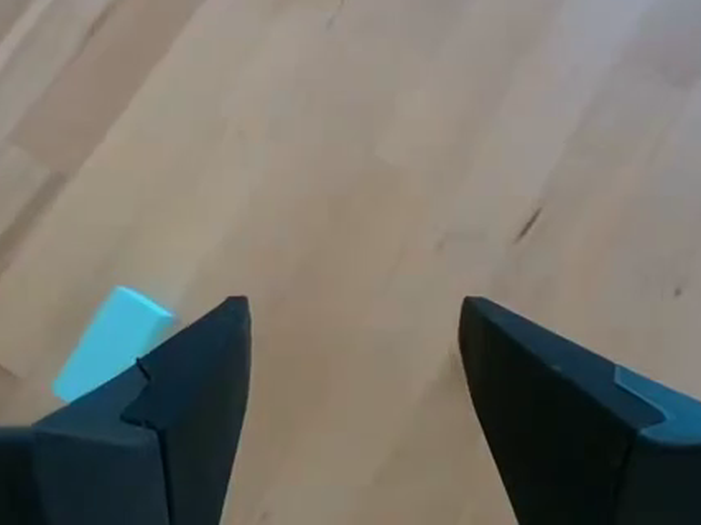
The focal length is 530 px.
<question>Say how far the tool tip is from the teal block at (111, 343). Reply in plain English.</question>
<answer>Measured at the fingertips, my distance to the teal block at (111, 343) is 19.6 centimeters.</answer>
